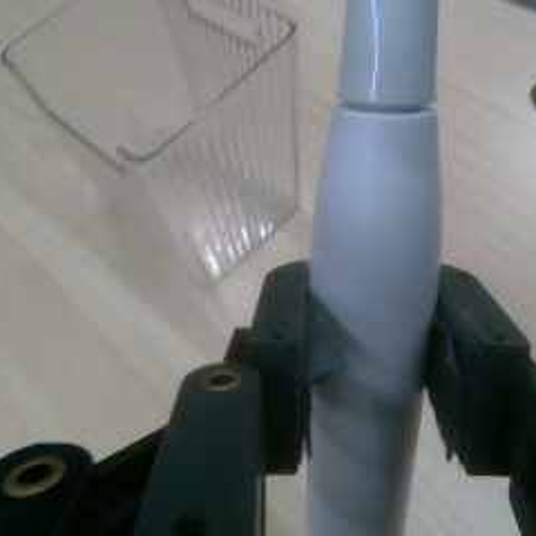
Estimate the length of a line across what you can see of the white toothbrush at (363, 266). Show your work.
True size ≈ 2.3 cm
Endpoints: (309, 264), (438, 271)
Size in pixels = √((438 − 309)² + (271 − 264)²) = 129 px
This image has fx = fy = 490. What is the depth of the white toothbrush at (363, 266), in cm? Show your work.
Depth = focal length × true size / size in pixels = 490 × 2.3 / 129 = 8.7 cm
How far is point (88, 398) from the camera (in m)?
0.243
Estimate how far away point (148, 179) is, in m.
0.189
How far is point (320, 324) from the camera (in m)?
0.089
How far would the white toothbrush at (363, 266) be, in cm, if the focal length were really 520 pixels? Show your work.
Depth = focal length × true size / size in pixels = 520 × 2.3 / 129 = 9.3 cm
